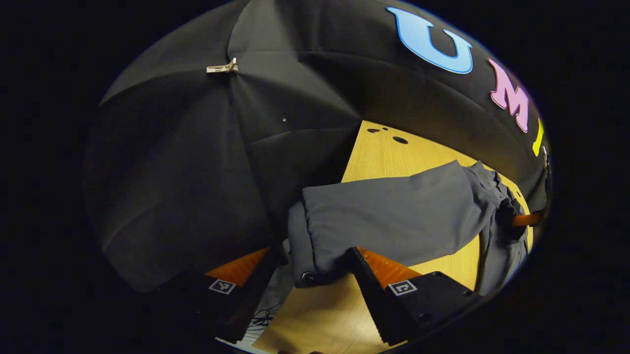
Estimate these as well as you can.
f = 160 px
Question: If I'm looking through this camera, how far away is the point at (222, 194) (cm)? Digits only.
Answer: 36.8

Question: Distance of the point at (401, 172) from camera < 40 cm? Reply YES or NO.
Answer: YES.

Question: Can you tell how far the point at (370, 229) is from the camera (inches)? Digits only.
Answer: 6.9

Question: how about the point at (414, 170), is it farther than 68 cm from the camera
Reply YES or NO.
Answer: NO.

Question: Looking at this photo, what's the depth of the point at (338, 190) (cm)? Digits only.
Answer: 23.2

